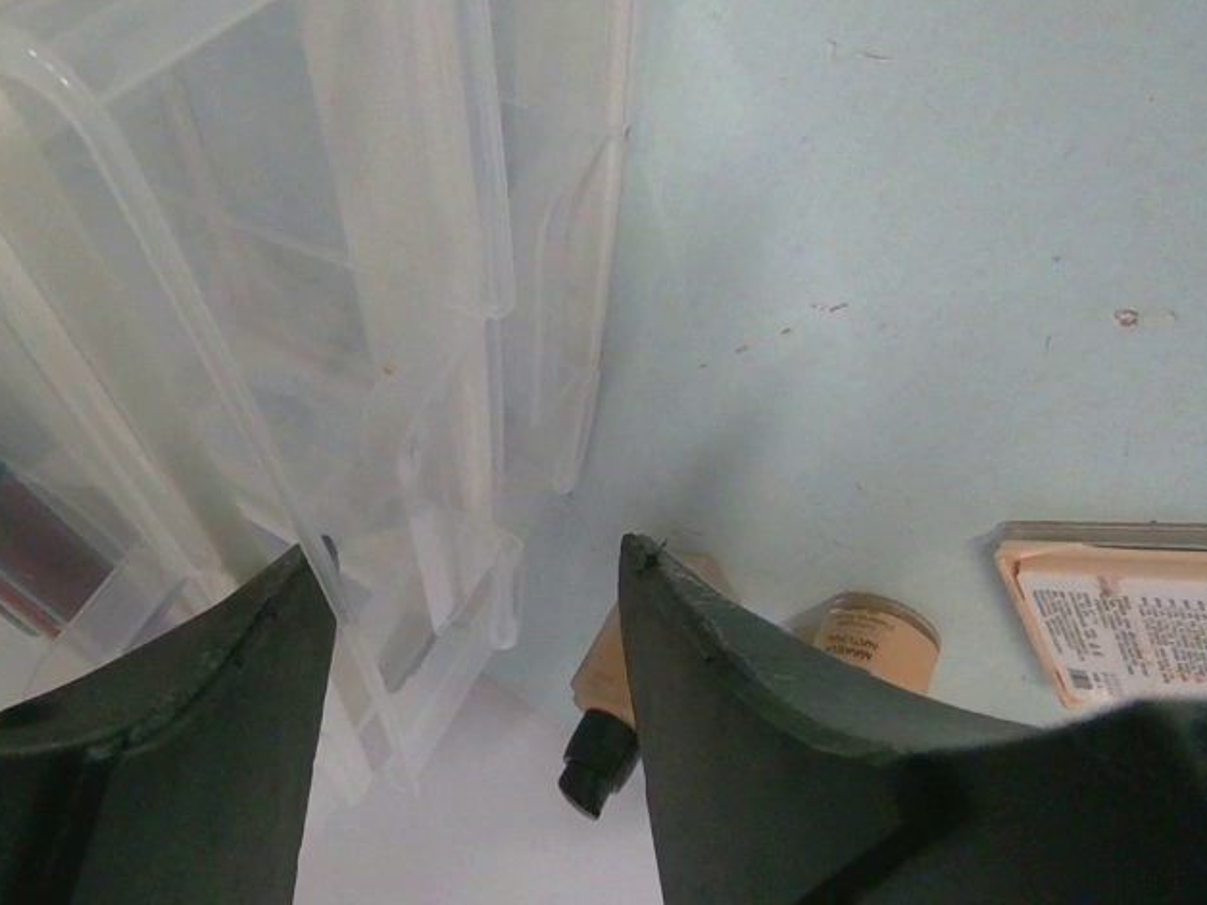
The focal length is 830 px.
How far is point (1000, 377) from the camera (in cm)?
18.9
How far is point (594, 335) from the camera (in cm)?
24.7
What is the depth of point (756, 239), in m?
0.198
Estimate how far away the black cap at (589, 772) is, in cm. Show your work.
Actual size ≈ 3.2 cm
Opposite edges: (571, 803), (621, 721)
Size in pixels = sqrt((621 - 571)^2 + (803 - 721)^2) = 96 px
Depth = focal length * actual size / size in pixels = 830 * 3.2 / 96 = 27.7 cm
